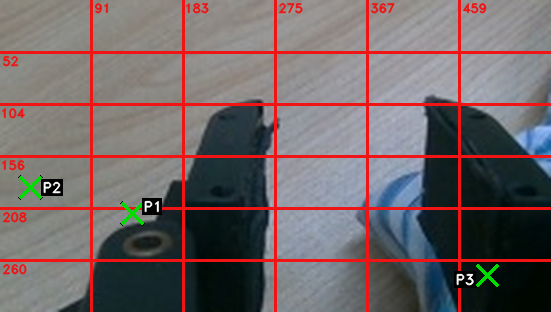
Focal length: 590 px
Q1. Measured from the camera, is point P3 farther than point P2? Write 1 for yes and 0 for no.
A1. 0

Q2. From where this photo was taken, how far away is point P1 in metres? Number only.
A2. 0.160

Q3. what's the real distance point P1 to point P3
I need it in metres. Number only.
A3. 0.108

